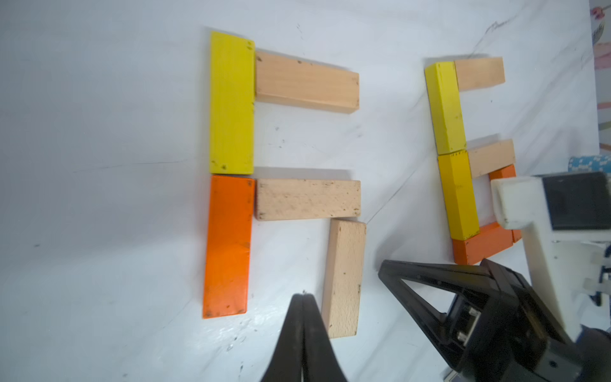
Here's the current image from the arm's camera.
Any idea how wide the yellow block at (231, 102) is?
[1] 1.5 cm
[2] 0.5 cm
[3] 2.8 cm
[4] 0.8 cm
3
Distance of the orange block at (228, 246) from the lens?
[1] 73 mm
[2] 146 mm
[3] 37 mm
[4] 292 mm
2
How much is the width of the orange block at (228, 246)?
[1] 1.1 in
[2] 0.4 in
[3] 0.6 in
1
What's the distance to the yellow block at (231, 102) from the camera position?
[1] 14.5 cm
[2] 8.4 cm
1
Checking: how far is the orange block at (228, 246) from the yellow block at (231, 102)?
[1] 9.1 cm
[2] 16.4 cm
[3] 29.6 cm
1
